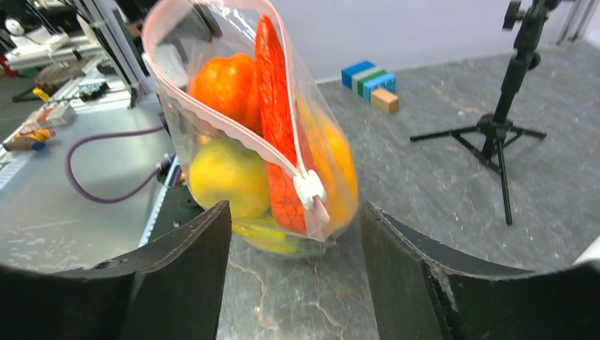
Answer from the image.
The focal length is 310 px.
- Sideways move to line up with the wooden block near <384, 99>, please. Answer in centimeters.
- To line the gripper up with the wooden block near <384, 99>, it needs to move 15.5 centimeters right.
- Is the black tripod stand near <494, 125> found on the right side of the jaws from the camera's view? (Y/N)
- Y
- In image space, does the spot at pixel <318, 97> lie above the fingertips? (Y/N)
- Y.
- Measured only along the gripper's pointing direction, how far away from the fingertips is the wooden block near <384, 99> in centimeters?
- The gripper's remaining advance to be level with the wooden block near <384, 99> is 36.2 centimeters.
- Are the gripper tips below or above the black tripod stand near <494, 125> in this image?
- In the image, the gripper tips are below the black tripod stand near <494, 125>.
